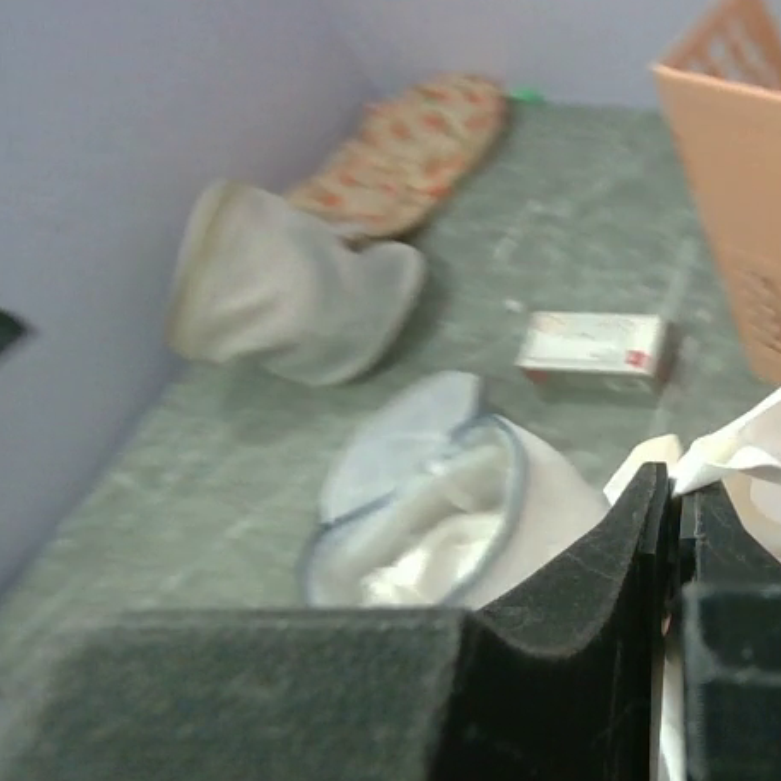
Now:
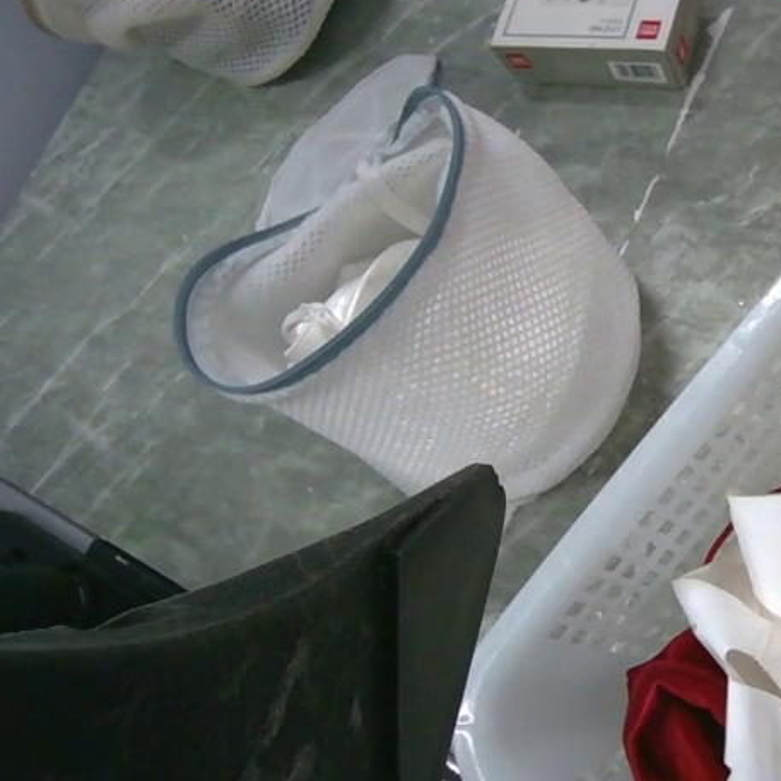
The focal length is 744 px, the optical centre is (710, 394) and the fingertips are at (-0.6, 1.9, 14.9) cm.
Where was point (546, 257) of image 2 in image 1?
[574, 527]
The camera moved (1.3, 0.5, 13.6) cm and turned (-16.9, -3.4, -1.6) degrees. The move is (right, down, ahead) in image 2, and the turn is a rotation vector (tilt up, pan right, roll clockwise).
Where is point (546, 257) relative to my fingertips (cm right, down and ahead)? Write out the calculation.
Same point in image 1: (574, 527)
Lens distortion: small
Without the rotation = (574, 527) rotated by (16.9, 3.4, 1.6) degrees = (620, 302)
Shift in x = 620 - 546 = 74 px
Pixels from centre = 620 - 710 = -90 px
Depth = (focal length · move right - pixels from centre · move ahead) / shift = (744 · 1.3 - (-90) · 13.6) / 74 = (967.2 - (-1224)) / 74 = 2191.2 / 74 = 29.6 cm
Right of the camera = (x - centre x) · depth / focal length = (546 - 710) · 29.6 / 744 = -6.5 cm
Down from the camera = (y - centre y) · depth / focal length = (257 - 394) · 29.6 / 744 = -5.5 cm
From the fingertips = (right, down, depth) - fingertips = (-6.5, -5.5, 29.6) - (-0.6, 1.9, 14.9) = (-5.9, -7.4, 14.7) cm
Would closing now pinch that exact spot? no
